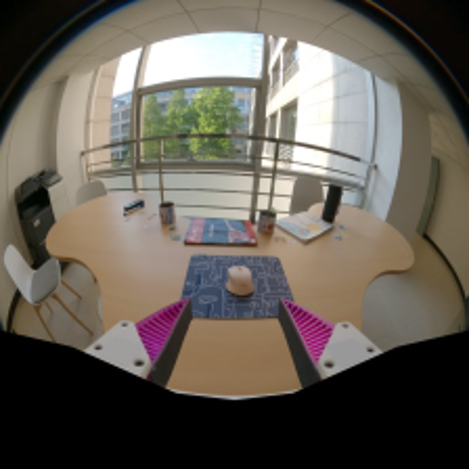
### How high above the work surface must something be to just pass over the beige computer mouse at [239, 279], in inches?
1.8

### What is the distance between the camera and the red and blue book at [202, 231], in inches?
29.8

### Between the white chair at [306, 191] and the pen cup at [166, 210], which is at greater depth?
white chair

